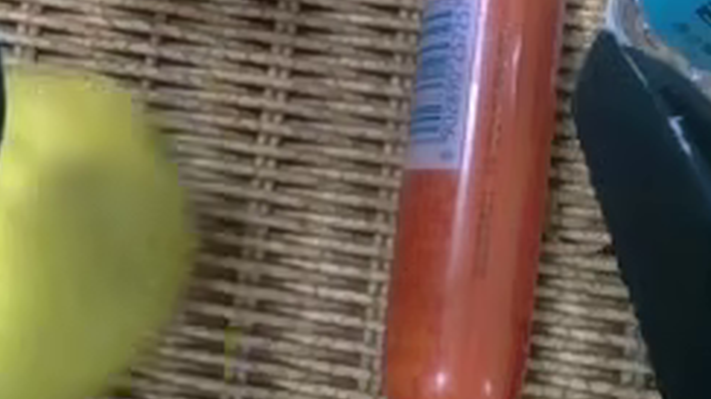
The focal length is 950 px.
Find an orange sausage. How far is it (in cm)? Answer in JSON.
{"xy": [473, 193], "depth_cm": 18.8}
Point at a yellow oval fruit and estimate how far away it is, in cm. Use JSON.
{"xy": [85, 237], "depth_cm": 17.6}
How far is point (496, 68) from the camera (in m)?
0.193
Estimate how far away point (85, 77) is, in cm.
21.9
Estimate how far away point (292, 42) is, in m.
0.221
